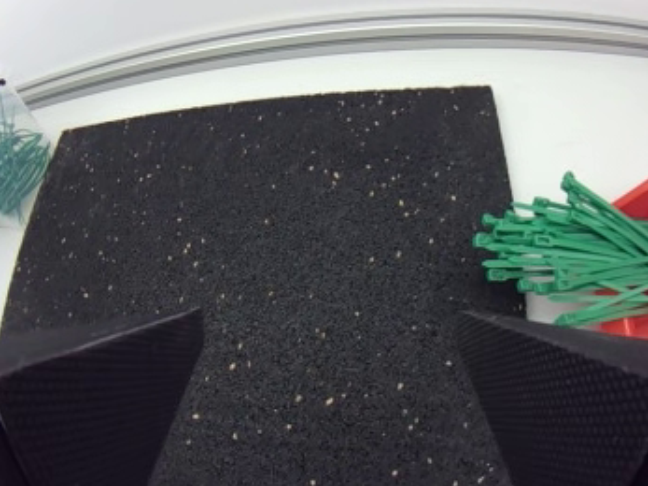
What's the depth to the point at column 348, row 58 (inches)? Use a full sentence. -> Relative to the camera, the point at column 348, row 58 sits at a depth of 19.8 in.
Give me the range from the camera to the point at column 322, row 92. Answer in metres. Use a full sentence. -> Seen from the camera, the point at column 322, row 92 lies at a depth of 0.487 m.
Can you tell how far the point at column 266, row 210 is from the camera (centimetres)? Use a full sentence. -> From the lens, the point at column 266, row 210 is about 41.9 cm away.
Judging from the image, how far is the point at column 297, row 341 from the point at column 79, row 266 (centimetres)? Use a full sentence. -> The estimated distance from the point at column 79, row 266 to the point at column 297, row 341 is 27.9 cm.
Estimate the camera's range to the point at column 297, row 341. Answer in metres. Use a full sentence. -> The distance from the camera to the point at column 297, row 341 is 0.361 m.
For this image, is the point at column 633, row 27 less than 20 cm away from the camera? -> no
